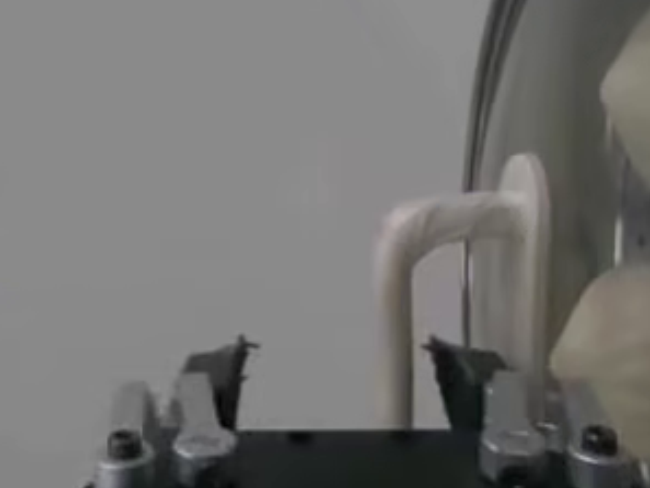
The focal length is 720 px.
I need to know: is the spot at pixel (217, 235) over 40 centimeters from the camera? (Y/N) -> Y
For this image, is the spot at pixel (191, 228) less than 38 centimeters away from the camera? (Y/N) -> N
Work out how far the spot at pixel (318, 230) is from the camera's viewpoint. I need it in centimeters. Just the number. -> 54.0
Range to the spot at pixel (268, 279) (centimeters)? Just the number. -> 53.5
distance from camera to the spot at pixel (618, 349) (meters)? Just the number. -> 0.277
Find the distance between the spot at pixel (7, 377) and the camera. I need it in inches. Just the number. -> 19.9
